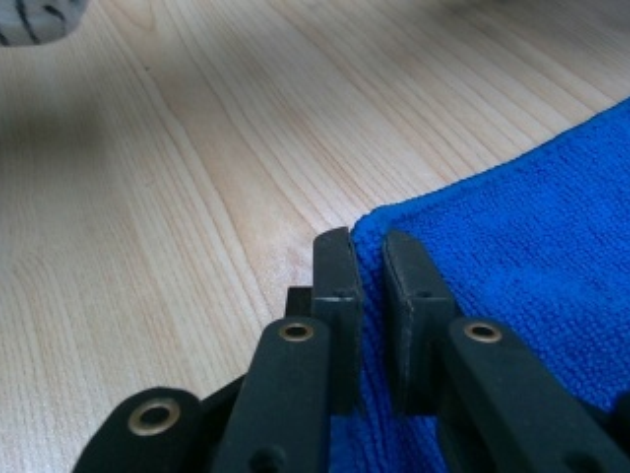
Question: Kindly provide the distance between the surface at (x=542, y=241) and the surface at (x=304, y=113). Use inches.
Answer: 3.8 inches

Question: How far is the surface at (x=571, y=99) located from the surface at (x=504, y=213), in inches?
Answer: 2.7 inches

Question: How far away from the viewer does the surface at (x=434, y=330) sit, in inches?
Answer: 2.9 inches

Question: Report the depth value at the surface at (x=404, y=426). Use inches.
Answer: 3.3 inches

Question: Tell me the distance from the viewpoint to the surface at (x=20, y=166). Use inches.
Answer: 6.3 inches

